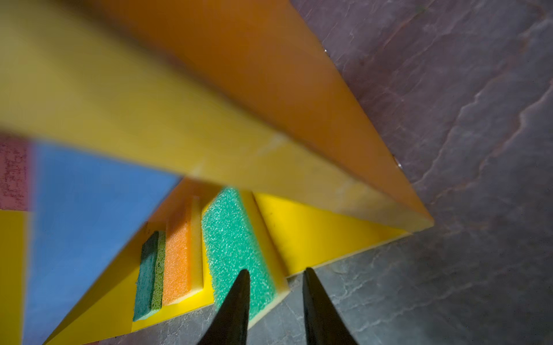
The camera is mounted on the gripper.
Prompt: Operator check: the green-topped sponge seen at (239,245) left or right of TCP?
Response: left

Prompt: Along the approach vector, what's the offset from the TCP to the orange-topped sponge seen at (183,274)?
Response: 8.8 cm

Prompt: Could you tell me how far to the left or right the orange-topped sponge seen at (183,274) is from the fingers?
Response: 10.2 cm left

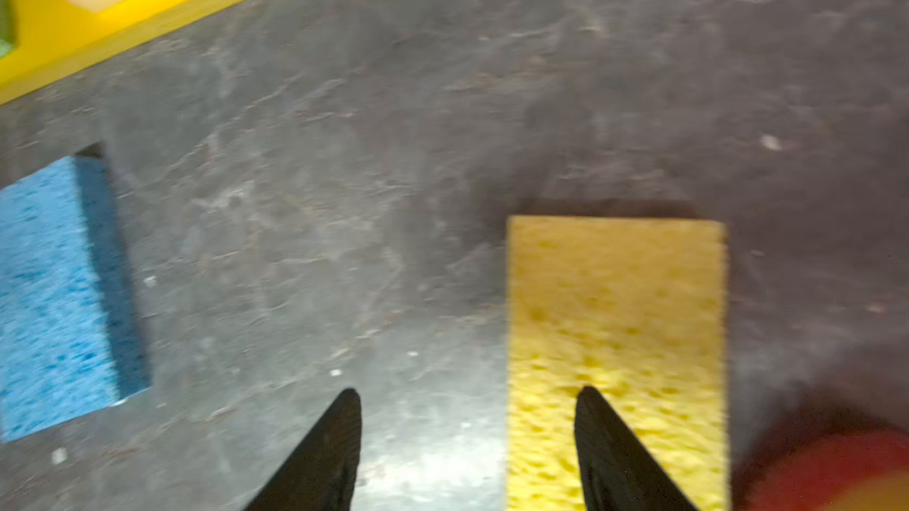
Prompt: Operator check: the blue sponge seen at (61,336) left or right of TCP?
Response: left

Prompt: Along the approach vector, what's the offset from the TCP to the blue sponge seen at (61,336)?
Response: 7.8 cm

Prompt: Could you tell me how far to the left or right the yellow sponge seen at (617,286) is from the fingers?
Response: 5.8 cm right

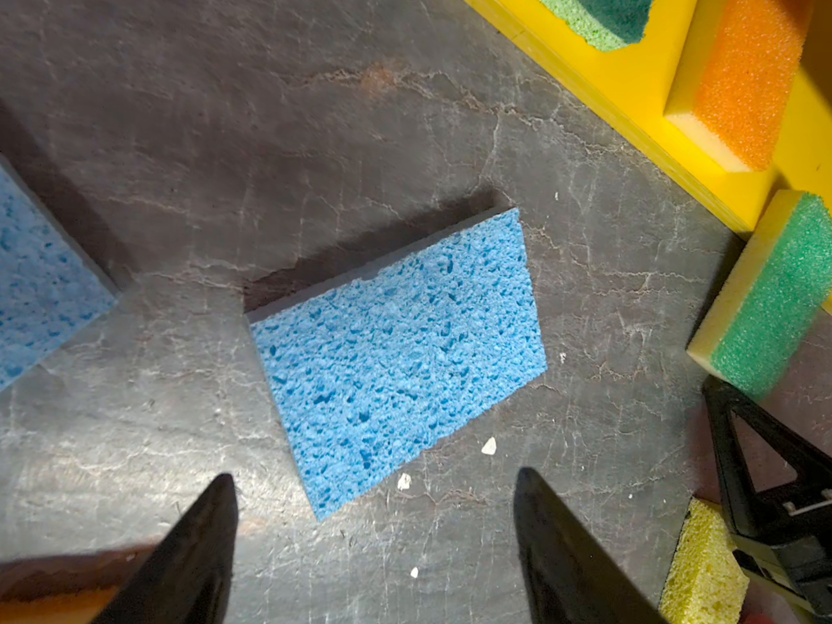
Prompt: Operator check: the orange-topped sponge seen at (754,3) left or right of TCP?
Response: right

Prompt: Along the approach vector, what's the offset from the TCP to the blue sponge seen at (403,345)?
Response: 7.4 cm

Prompt: Could you tell me how far to the left or right the green-topped sponge seen at (797,252) is from the fingers?
Response: 26.5 cm right

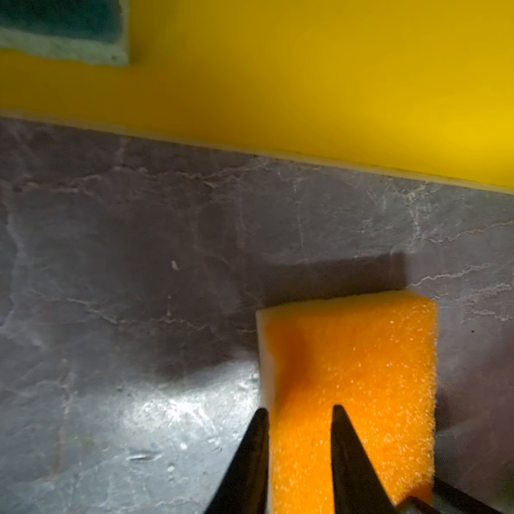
Prompt: Operator check: the orange-topped sponge seen at (348,350) left or right of TCP?
Response: right

Prompt: Along the approach vector, what's the offset from the TCP to the green-topped sponge seen at (56,29)?
Response: 2.0 cm

Prompt: Could you tell me how far to the left or right the green-topped sponge seen at (56,29) is from the fingers?
Response: 5.5 cm left

